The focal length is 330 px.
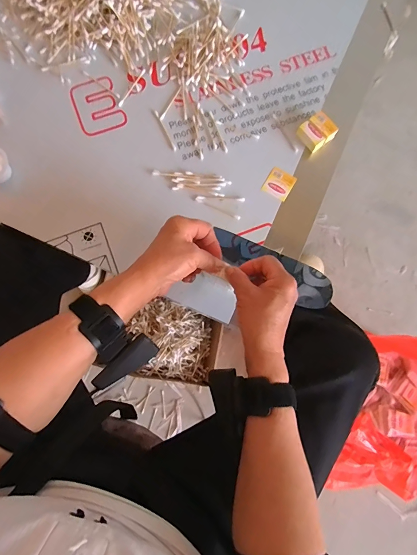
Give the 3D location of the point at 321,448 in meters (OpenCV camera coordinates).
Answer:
(0.136, 0.207, 0.397)

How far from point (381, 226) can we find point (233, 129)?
65.8 cm

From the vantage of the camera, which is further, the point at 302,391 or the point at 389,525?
the point at 389,525

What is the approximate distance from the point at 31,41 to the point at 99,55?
0.108 m

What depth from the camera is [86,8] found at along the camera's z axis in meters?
0.492

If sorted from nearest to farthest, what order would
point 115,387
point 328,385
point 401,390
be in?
point 328,385
point 401,390
point 115,387

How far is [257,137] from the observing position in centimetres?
51.0

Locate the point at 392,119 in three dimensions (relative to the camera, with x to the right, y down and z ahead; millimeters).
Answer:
(584, -500, 1042)

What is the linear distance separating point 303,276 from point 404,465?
0.478 meters

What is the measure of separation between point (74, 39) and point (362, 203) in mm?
825

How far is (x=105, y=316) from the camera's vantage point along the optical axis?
0.315m

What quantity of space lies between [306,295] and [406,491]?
0.524 m

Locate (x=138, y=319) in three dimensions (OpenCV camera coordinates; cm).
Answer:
(-18.0, 10.9, 85.2)

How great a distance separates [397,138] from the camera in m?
1.031

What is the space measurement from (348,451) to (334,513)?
0.183m

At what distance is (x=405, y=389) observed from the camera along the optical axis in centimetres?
74.2

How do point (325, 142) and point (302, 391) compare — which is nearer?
point (302, 391)

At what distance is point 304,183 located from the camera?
49.8 centimetres

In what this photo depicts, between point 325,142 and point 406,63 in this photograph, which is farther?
point 406,63

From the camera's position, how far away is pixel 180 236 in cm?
35.5

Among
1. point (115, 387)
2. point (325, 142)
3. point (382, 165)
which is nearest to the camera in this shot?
point (325, 142)

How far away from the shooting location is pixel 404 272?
95.1 centimetres

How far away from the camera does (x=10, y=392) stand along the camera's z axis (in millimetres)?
265
